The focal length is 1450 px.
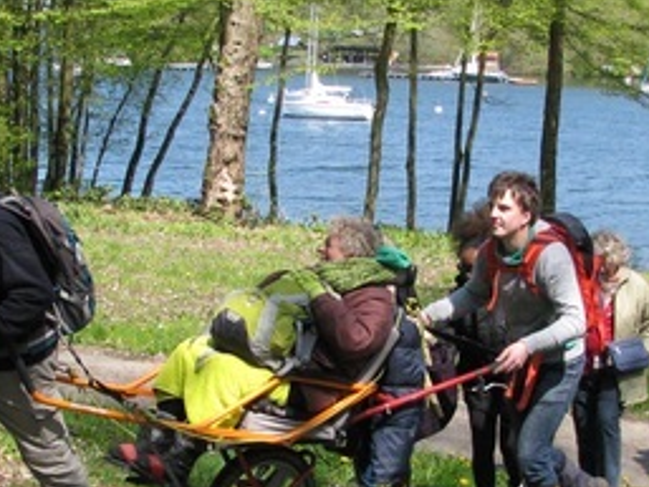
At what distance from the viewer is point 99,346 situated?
37.1ft

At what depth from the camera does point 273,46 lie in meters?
32.2

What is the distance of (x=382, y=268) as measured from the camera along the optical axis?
6725 millimetres

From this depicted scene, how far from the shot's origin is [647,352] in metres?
8.42

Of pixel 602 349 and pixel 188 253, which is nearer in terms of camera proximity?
pixel 602 349

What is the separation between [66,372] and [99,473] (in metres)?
2.01

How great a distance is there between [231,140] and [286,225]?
5.36 feet

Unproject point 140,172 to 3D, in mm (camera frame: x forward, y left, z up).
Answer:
(51476, 6485, 2482)

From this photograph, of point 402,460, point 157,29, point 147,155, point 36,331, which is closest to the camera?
point 36,331

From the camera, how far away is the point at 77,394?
9.73 meters

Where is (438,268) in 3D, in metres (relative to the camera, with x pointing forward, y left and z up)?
(16.67, -1.31, -0.29)

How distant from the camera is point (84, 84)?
108 feet

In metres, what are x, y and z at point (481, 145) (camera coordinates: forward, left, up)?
(66.24, -7.16, 4.49)

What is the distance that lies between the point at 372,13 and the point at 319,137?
44.2 m

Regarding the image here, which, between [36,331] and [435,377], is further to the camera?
[435,377]

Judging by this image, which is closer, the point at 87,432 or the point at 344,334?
the point at 344,334

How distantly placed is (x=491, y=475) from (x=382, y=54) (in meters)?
21.1

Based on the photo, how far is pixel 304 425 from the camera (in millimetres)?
6365

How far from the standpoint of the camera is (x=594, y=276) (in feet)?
24.2

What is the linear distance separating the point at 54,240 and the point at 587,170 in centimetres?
5003

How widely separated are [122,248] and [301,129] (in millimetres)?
57609

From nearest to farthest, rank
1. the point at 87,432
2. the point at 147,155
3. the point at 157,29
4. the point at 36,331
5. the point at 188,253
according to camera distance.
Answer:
the point at 36,331 → the point at 87,432 → the point at 188,253 → the point at 157,29 → the point at 147,155

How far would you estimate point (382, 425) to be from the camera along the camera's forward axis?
22.9 feet
